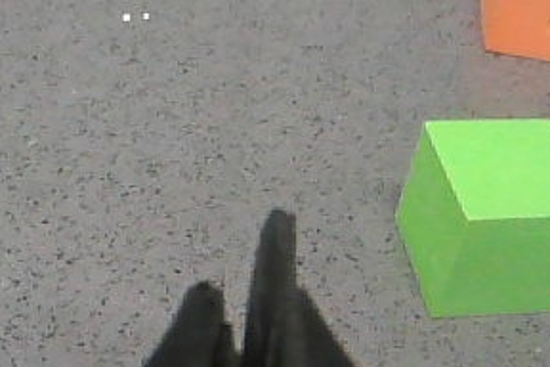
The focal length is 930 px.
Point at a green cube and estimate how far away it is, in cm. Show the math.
Pixel: (499, 216)
Edge pixels: (499, 121), (504, 312)
Apparent size = sqrt((504 - 499)^2 + (312 - 121)^2) = 191 px
Actual size: about 8.3 cm
Depth = focal length * actual size / apparent size = 930 * 8.3 / 191 = 40.4 cm
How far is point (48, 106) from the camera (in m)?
0.484
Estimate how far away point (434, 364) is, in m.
0.388
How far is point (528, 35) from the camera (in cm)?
55.3
